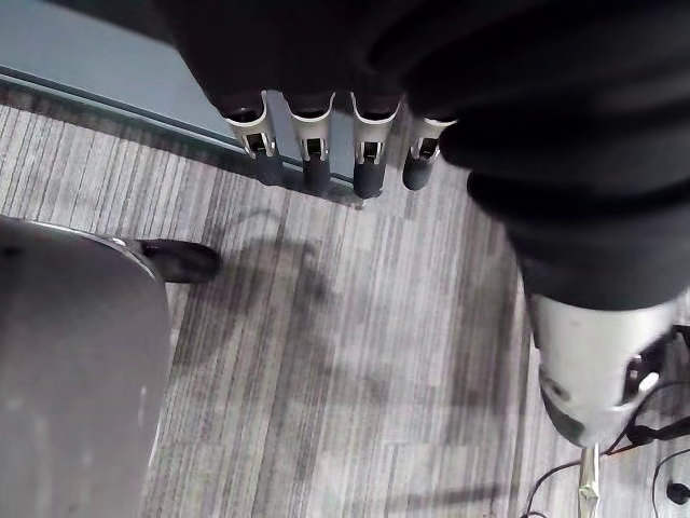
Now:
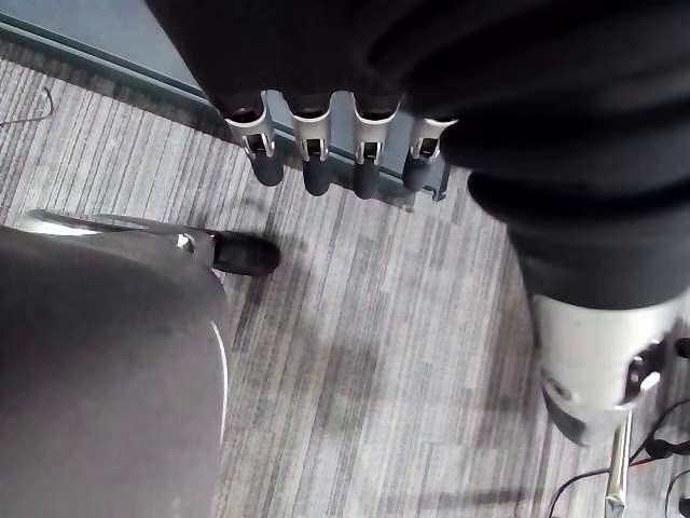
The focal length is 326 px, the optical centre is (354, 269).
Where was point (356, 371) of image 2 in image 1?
[310, 377]
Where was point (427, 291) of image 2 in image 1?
[382, 290]
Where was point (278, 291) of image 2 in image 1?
[221, 299]
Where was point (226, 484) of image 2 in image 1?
[176, 500]
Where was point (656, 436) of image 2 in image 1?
[637, 422]
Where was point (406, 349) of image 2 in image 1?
[364, 350]
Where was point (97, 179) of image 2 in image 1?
[17, 195]
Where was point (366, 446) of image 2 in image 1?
[325, 452]
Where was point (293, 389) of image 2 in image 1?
[243, 399]
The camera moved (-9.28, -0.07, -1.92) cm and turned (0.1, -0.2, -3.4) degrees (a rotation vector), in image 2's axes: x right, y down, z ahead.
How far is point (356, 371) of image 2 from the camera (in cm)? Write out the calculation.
Same point in image 1: (310, 377)
Lens distortion: small
With the camera's turn undone = (310, 377) rotated by (-0.1, 0.2, 3.4) degrees = (305, 375)
Shift in x = 305 - 356 = -51 px
Pixels from centre = 305 - 354 = -49 px
Depth = (focal length · move right - pixels from centre · move ahead) / shift = (326 · (-9.28) - (-49) · (-1.92)) / (-51) = (-3025.28 - 94.08) / (-51) = -3119.36 / (-51) = 61.2 cm
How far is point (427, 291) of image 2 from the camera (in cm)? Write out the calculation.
Same point in image 1: (382, 290)
Lens distortion: small
With the camera's turn undone = (382, 290) rotated by (-0.1, 0.2, 3.4) degrees = (382, 292)
Shift in x = 382 - 427 = -45 px
Pixels from centre = 382 - 354 = 28 px
Depth = (focal length · move right - pixels from centre · move ahead) / shift = (326 · (-9.28) - 28 · (-1.92)) / (-45) = (-3025.28 - (-53.76)) / (-45) = -2971.52 / (-45) = 66.0 cm
